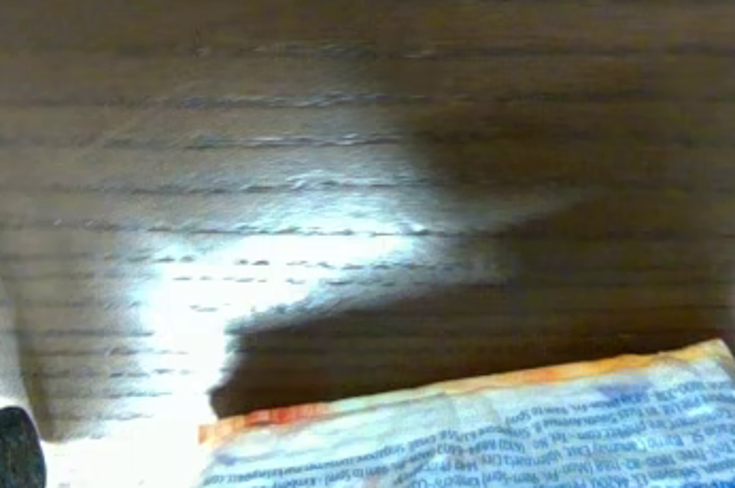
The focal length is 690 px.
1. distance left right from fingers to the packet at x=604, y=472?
Right 27 mm.
